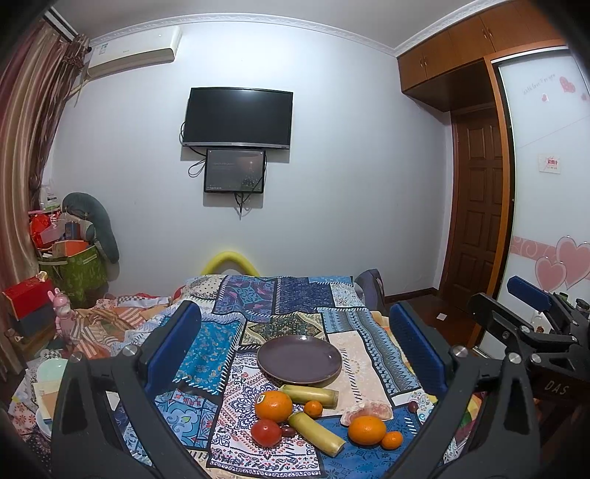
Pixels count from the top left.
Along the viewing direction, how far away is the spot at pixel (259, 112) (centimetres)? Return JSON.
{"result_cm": 134.0}
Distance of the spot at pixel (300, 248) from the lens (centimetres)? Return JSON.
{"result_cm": 166.5}
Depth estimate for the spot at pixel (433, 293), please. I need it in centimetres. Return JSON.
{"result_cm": 212.2}
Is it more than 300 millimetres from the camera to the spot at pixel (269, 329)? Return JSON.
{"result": true}
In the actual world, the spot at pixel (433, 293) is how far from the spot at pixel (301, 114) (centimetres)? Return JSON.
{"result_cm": 221.2}
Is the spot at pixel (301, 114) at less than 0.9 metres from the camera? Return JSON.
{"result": false}
